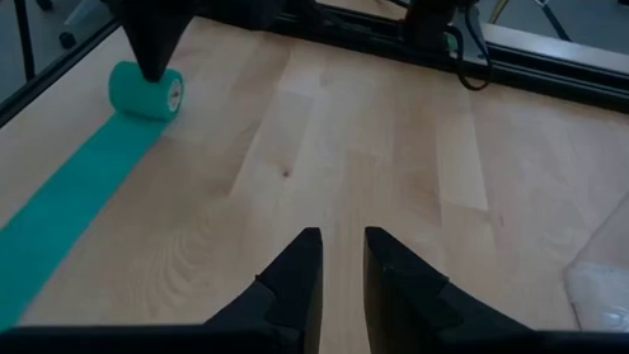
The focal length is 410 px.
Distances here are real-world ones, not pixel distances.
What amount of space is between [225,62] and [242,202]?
8.12 inches

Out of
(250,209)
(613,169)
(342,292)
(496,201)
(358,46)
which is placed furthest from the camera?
(358,46)

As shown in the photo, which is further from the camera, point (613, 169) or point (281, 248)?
point (613, 169)

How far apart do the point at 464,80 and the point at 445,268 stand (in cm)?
28.1

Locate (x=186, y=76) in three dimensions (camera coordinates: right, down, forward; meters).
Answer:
(-0.136, -0.106, 0.429)

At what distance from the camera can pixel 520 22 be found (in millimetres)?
3050

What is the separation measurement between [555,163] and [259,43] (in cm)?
35.5

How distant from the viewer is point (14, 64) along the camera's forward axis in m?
1.576

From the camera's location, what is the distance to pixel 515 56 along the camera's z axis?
555 millimetres

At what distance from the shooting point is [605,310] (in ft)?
0.987

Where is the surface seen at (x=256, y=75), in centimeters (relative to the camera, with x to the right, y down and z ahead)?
(-6.5, -11.2, 45.2)

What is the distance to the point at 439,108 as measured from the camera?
0.465 m

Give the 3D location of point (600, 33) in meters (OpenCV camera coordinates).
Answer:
(2.118, -1.066, 3.126)

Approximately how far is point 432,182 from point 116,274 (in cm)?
26.9

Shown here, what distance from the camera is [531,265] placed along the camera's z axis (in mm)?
330

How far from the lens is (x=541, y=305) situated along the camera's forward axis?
1.002ft

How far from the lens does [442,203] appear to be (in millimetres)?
362

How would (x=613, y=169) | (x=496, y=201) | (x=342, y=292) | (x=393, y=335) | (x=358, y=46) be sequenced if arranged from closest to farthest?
(x=393, y=335)
(x=342, y=292)
(x=496, y=201)
(x=613, y=169)
(x=358, y=46)

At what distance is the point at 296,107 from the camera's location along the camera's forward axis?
42.3cm

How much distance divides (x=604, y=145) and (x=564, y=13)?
138.88 inches

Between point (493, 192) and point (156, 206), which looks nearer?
point (156, 206)

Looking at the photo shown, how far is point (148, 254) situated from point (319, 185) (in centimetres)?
14.6
